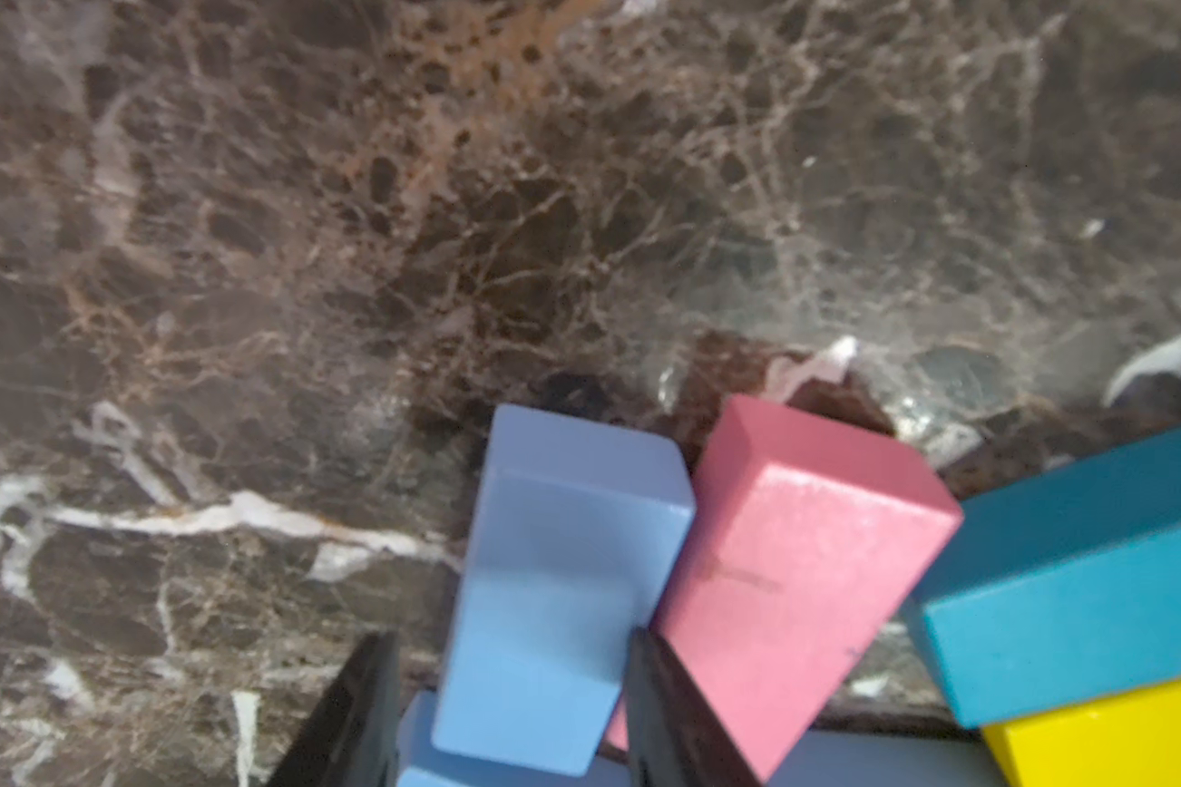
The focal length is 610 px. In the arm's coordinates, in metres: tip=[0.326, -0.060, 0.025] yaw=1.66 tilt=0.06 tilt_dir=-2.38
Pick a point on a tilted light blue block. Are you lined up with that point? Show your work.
Tilted light blue block: at (555, 584)
Going straight down, the gripper lands at: (513, 661)
Offset right in the picture ≈ 0.006 m
Offset up in the picture ≈ 0.016 m
Picture right, in the arm's axes = (cos(yaw), sin(yaw)) = (cos(1.66), sin(1.66)) = (-0.089, 0.996)
Picture up, in the arm's axes = (-sin(yaw), cos(yaw)) = (-0.996, -0.089)
Move = offset right · picture right + offset up · picture up = 0.006 · (-0.089, 0.996) + 0.016 · (-0.996, -0.089) = (-0.016, 0.005) m
Target = tip + move = (0.326, -0.060) + (-0.016, 0.005) = (0.310, -0.055) m
Length of the move = √((-0.016)² + 0.005²) = 0.017 m
Lined up (within 0.02 m)? 0.017 < 0.02, so yes
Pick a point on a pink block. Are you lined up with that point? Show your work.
Pink block: at (801, 566)
Going straight down, the gripper lands at: (513, 661)
Offset right in the picture ≈ 0.040 m
Offset up in the picture ≈ 0.022 m
Picture right, in the arm's axes = (cos(yaw), sin(yaw)) = (cos(1.66), sin(1.66)) = (-0.089, 0.996)
Picture up, in the arm's axes = (-sin(yaw), cos(yaw)) = (-0.996, -0.089)
Move = offset right · picture right + offset up · picture up = 0.040 · (-0.089, 0.996) + 0.022 · (-0.996, -0.089) = (-0.025, 0.038) m
Target = tip + move = (0.326, -0.060) + (-0.025, 0.038) = (0.301, -0.022) m
Length of the move = √((-0.025)² + 0.038²) = 0.045 m
Lined up (within 0.02 m)? 0.045 ≥ 0.02, so no
